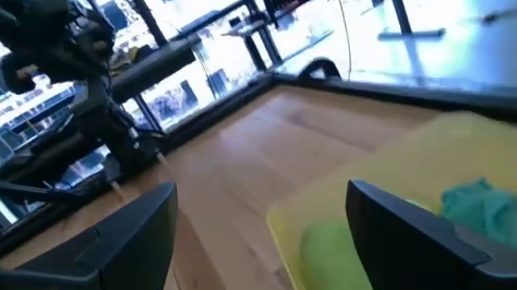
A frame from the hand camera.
1. How far is the shallow yellow plastic basket at pixel <464, 148> from where the fingertips are?
approx. 26.5 cm
